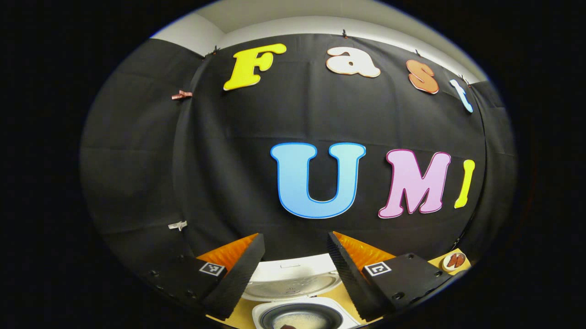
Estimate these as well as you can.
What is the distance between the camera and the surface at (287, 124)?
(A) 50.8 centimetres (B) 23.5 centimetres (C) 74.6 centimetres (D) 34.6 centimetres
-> (A)
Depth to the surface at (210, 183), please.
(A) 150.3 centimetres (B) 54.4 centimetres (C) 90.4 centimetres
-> (B)
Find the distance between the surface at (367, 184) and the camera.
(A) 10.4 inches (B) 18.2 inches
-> (B)
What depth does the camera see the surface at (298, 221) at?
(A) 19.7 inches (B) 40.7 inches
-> (A)
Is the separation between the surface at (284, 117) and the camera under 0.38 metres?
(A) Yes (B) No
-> (B)
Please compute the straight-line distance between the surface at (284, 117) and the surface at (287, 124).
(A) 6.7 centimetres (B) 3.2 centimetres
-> (B)
